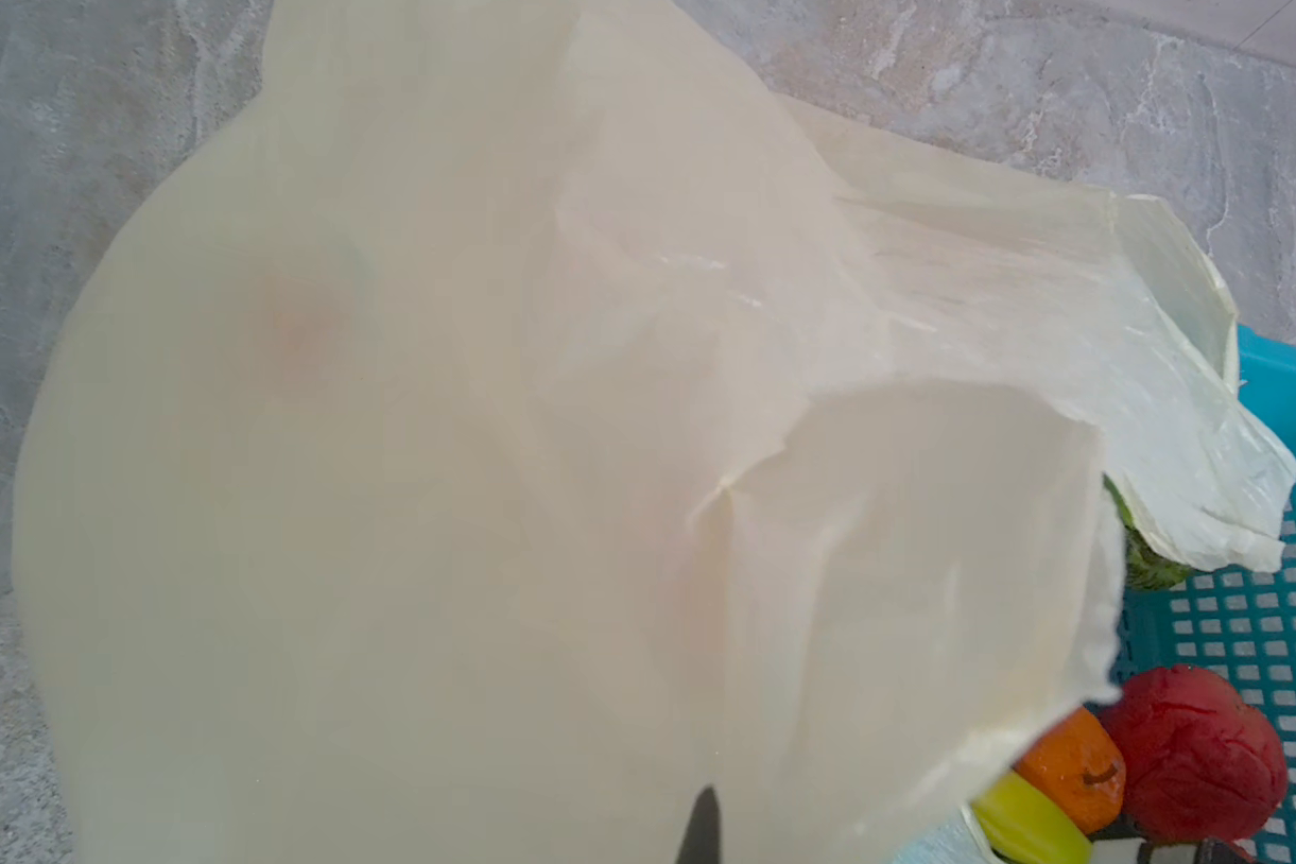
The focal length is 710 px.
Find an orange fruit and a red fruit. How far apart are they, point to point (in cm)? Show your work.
Orange fruit: pixel (1072, 763), depth ≈ 31.0 cm
Red fruit: pixel (1207, 767), depth ≈ 30.8 cm
Gap in the image plane ≈ 5.8 cm
Depth gap = 31.0 − 30.8 = 0.2 cm
Straight-line distance = √(gap in the image plane² + depth gap²) = √(5.8² + 0.2²) = 5.8 cm
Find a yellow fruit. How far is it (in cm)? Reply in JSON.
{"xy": [1023, 821], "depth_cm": 29.2}
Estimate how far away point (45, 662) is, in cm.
22.4
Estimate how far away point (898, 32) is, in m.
0.454
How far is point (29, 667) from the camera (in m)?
0.235
